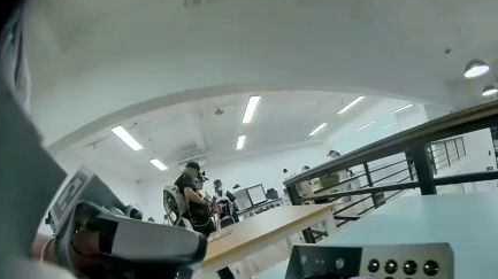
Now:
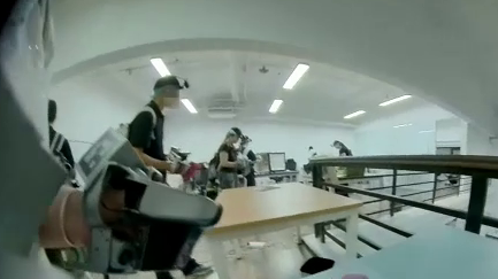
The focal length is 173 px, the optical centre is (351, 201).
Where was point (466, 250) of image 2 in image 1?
[413, 210]
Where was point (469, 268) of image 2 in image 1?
[412, 221]
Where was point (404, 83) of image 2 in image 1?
[350, 86]
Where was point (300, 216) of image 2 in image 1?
[280, 229]
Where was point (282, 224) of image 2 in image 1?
[264, 241]
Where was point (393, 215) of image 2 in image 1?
[377, 208]
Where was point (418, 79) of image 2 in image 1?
[362, 79]
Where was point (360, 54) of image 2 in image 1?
[301, 73]
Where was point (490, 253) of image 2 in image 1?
[436, 205]
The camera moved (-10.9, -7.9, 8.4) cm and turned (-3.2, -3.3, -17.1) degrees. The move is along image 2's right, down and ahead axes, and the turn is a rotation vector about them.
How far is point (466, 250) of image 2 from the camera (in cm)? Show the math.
Match in image 1: (413, 210)
Lens distortion: too large to triangulate
Estimated depth ≈ 41.7 cm
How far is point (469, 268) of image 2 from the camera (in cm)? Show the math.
Match in image 1: (412, 221)
Lens distortion: too large to triangulate
Estimated depth ≈ 34.1 cm
